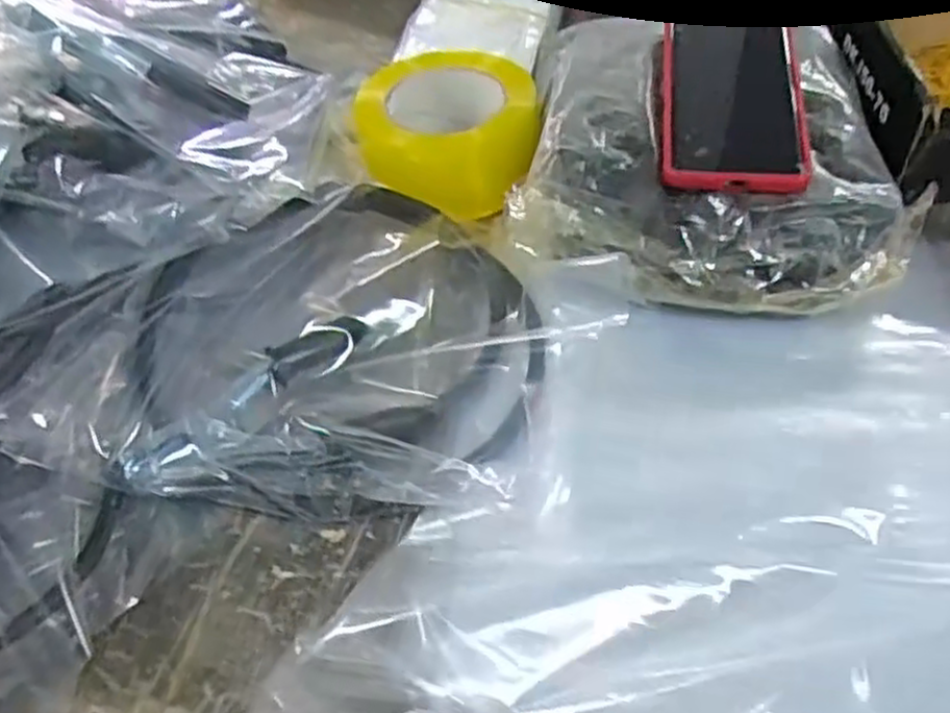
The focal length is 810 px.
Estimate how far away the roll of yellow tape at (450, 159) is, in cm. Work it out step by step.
Endpoints: (353, 130), (541, 130)
Real size ≈ 12.4 cm
Size in pixels = 541 − 353 = 188 px
Distance = focal length × real size / size in pixels = 810 × 12.4 / 188 = 53.4 cm
